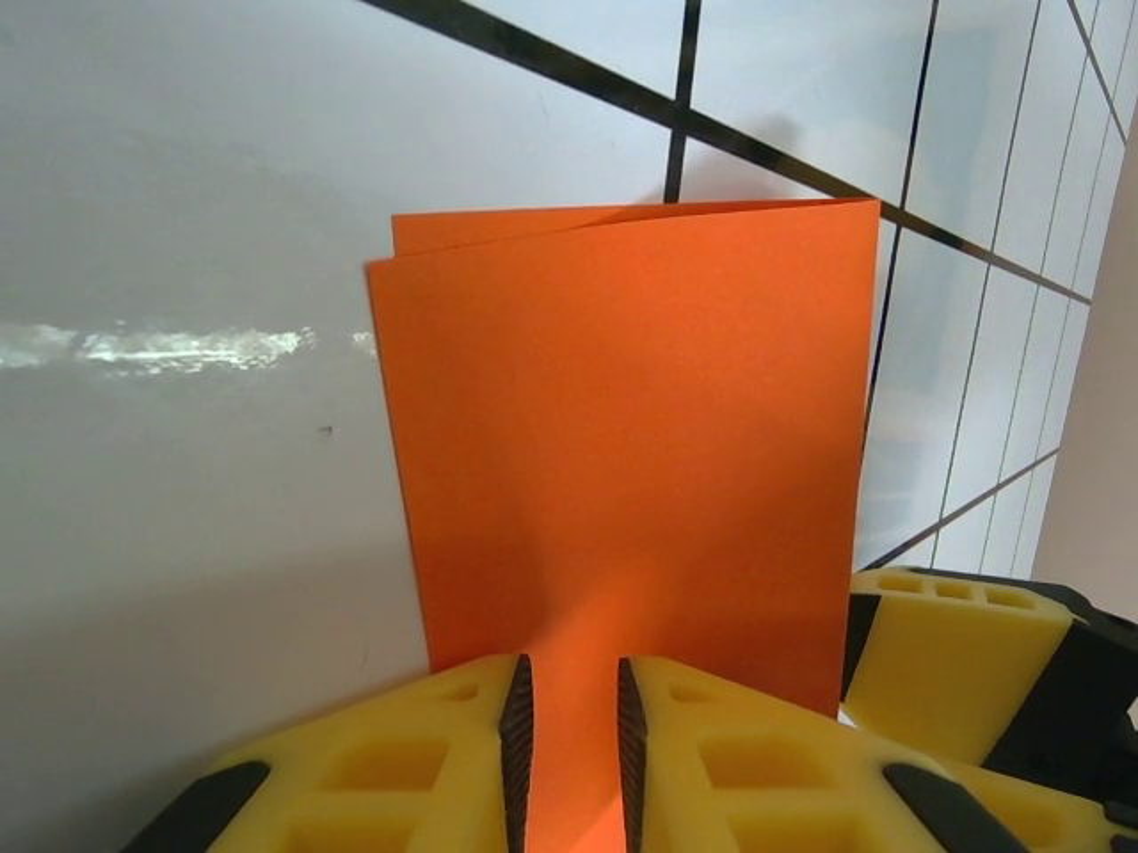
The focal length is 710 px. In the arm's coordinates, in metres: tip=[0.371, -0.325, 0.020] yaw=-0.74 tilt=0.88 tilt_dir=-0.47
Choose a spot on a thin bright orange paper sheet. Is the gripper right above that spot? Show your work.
Thin bright orange paper sheet: at (626, 386)
Where the gripper would land: (543, 669)
Gap right in the picture ≈ 0.014 m
Gap up in the picture ≈ 0.038 m
Picture right, in the arm's axes = (cos(yaw), sin(yaw)) = (cos(-0.74), sin(-0.74)) = (0.738, -0.674)
Picture up, in the arm's axes = (-sin(yaw), cos(yaw)) = (0.674, 0.738)
Move = gap right * picture right + gap up * picture up = 0.014 * (0.738, -0.674) + 0.038 * (0.674, 0.738) = (0.036, 0.019) m
Goal = tip + move = (0.371, -0.325) + (0.036, 0.019) = (0.407, -0.306) m
Distance to move = sqrt(0.036^2 + 0.019^2) = 0.041 m
Lined up (within 0.02 m)? 0.041 >= 0.02, so no
